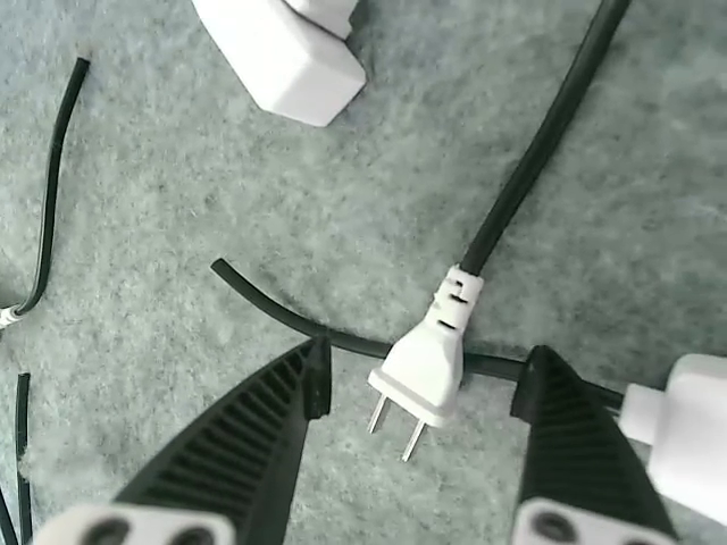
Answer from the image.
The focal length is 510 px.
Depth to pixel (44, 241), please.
23.0 cm

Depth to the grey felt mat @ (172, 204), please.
19.1 cm

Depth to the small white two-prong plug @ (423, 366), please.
13.1 cm

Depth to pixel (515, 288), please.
13.1 cm

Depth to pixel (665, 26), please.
10.9 cm

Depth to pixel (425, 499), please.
15.2 cm

